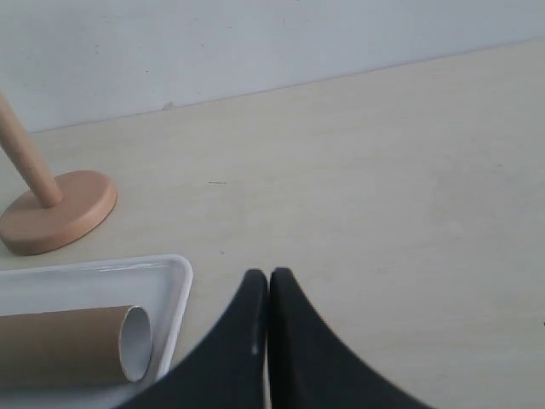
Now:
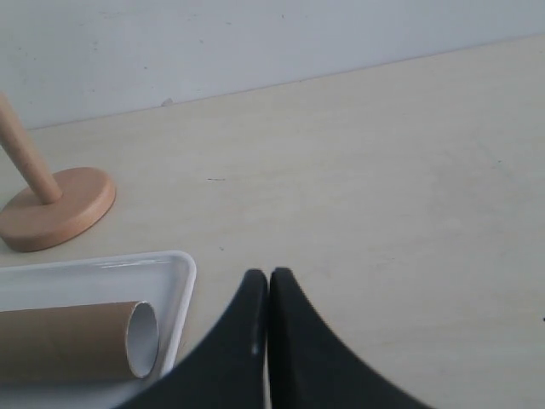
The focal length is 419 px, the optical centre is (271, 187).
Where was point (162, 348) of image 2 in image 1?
[157, 352]
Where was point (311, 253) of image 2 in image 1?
[308, 257]
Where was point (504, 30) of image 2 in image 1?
[508, 32]
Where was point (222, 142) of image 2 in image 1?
[223, 146]
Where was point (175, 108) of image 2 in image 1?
[178, 112]
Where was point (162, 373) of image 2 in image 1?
[157, 376]
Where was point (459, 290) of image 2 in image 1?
[457, 296]
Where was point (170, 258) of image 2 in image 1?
[167, 262]
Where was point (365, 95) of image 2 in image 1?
[367, 98]
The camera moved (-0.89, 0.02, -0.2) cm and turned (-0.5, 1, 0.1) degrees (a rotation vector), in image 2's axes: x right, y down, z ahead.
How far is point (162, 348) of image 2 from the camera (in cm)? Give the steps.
In image 1: (157, 352)
Lens distortion: small
Without the rotation = (157, 352) rotated by (0.5, -1, -0.1) degrees = (150, 349)
Shift in x = 150 − 162 = -12 px
Pixels from centre = 150 − 271 = -121 px
Depth = (focal length × move right − pixels from centre × move ahead) ÷ shift = (419 × (-0.89) − (-121) × (-0.2)) ÷ (-12) = (-372.91 − 24.2) ÷ (-12) = -397.11 ÷ (-12) = 33.1 cm
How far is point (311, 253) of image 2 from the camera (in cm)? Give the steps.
In image 1: (308, 257)
Lens distortion: small
Without the rotation = (308, 257) rotated by (0.5, -1, -0.1) degrees = (301, 253)
Shift in x = 301 − 311 = -10 px
Pixels from centre = 301 − 271 = 30 px
Depth = (focal length × move right − pixels from centre × move ahead) ÷ shift = (419 × (-0.89) − 30 × (-0.2)) ÷ (-10) = (-372.91 − (-6)) ÷ (-10) = -366.91 ÷ (-10) = 36.7 cm
